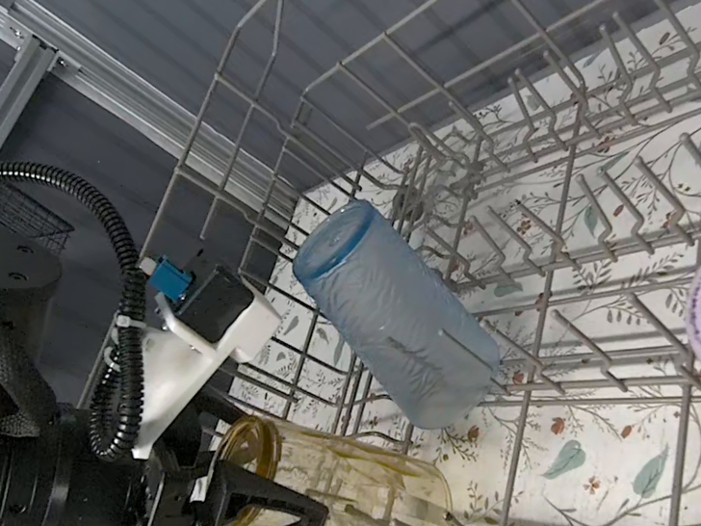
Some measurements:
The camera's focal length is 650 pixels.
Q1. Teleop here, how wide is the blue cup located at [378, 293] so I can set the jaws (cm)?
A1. Roughly 7.0 centimetres

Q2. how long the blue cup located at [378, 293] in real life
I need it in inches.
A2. Roughly 6.0 inches

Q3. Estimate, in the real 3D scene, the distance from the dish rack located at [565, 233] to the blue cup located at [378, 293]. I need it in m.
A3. Roughly 0.193 metres

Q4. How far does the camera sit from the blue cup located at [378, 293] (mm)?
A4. Roughly 400 millimetres

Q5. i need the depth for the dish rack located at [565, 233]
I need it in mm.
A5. Roughly 518 millimetres

